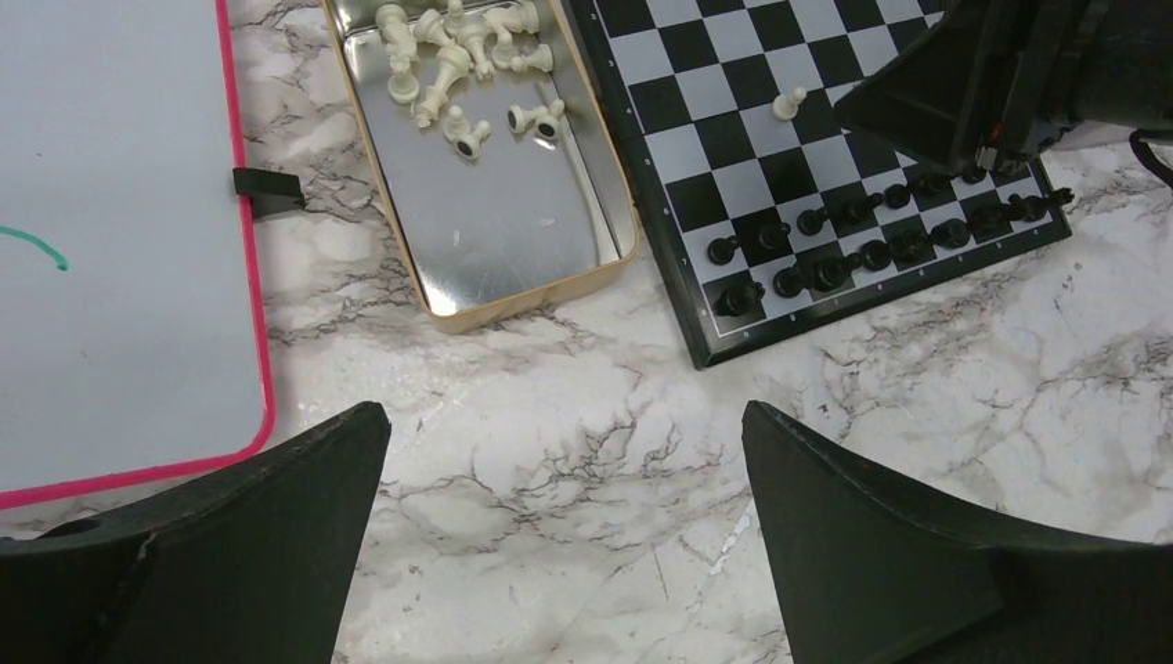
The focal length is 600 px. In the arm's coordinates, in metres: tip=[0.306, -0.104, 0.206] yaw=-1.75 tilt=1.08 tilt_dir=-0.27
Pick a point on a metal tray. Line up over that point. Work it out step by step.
Metal tray: pixel (515, 222)
Where the gripper would land: (519, 439)
Error right in the picture ≈ -0.004 m
Error up in the picture ≈ 0.125 m
Picture right, in the arm's axes = (cos(yaw), sin(yaw)) = (cos(-1.75), sin(-1.75)) = (-0.178, -0.984)
Picture up, in the arm's axes = (-sin(yaw), cos(yaw)) = (0.984, -0.178)
Move = error right · picture right + error up · picture up = -0.004 · (-0.178, -0.984) + 0.125 · (0.984, -0.178) = (0.124, -0.018) m
New position = tip + move = (0.306, -0.104) + (0.124, -0.018) = (0.430, -0.122) m
Distance to move = √(0.124² + (-0.018)²) = 0.125 m
Lined up already (within 0.02 m)? 0.125 ≥ 0.02, so no
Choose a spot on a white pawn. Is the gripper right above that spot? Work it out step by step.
White pawn: pixel (787, 103)
Where the gripper would land: (519, 439)
Error right in the picture ≈ 0.159 m
Error up in the picture ≈ 0.204 m
Picture right, in the arm's axes = (cos(yaw), sin(yaw)) = (cos(-1.75), sin(-1.75)) = (-0.178, -0.984)
Picture up, in the arm's axes = (-sin(yaw), cos(yaw)) = (0.984, -0.178)
Move = error right · picture right + error up · picture up = 0.159 · (-0.178, -0.984) + 0.204 · (0.984, -0.178) = (0.172, -0.193) m
New position = tip + move = (0.306, -0.104) + (0.172, -0.193) = (0.478, -0.297) m
Distance to move = √(0.172² + (-0.193)²) = 0.259 m
Lined up (within 0.02 m)? 0.259 ≥ 0.02, so no
